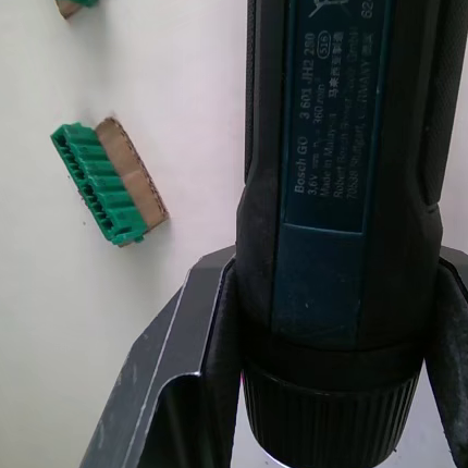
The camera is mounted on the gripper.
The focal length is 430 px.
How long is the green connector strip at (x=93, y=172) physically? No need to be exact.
Roughly 0.05 meters
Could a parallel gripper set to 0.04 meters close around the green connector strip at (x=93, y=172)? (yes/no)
Yes
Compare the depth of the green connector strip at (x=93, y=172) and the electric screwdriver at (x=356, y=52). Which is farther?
The green connector strip
